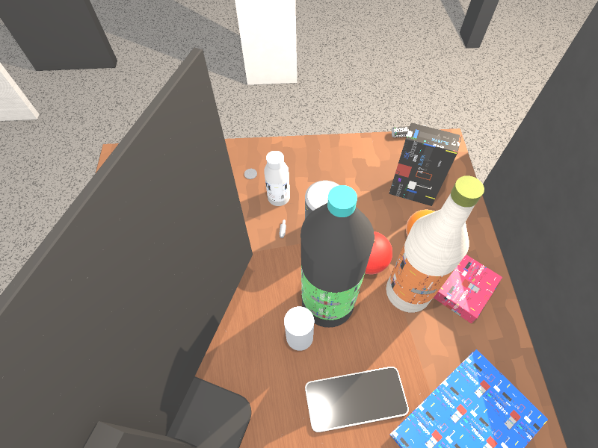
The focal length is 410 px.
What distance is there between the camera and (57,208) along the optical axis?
5.731ft

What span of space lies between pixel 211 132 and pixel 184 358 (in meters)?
0.278

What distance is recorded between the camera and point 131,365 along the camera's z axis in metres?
0.374

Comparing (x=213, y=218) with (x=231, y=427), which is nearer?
(x=213, y=218)

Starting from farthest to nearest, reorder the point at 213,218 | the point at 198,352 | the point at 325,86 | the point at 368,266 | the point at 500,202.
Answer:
the point at 325,86, the point at 500,202, the point at 368,266, the point at 198,352, the point at 213,218

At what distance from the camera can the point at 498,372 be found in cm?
61.2

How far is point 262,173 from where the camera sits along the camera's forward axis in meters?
0.831

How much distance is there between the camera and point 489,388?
600 millimetres

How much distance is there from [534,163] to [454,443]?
1.930 feet

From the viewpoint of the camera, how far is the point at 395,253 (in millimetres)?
735

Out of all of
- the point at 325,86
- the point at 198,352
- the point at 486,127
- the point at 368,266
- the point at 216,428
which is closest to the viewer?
the point at 198,352

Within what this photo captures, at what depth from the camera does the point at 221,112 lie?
6.651 feet

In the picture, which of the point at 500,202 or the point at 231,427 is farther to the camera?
the point at 500,202

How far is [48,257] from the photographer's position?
0.239 metres

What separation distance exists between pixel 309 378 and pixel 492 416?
10.40 inches

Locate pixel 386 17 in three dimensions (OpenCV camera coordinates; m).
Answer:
(0.516, -1.215, 2.408)

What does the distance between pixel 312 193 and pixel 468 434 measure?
41.2cm

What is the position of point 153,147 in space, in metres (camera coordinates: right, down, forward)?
(-0.109, -0.057, 0.306)

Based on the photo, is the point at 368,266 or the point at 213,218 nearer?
the point at 213,218

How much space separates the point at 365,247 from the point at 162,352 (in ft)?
0.812

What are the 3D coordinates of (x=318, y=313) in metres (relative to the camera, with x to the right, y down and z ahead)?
(0.030, 0.134, 0.617)

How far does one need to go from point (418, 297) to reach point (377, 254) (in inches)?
3.63

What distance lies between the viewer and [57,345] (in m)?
0.269
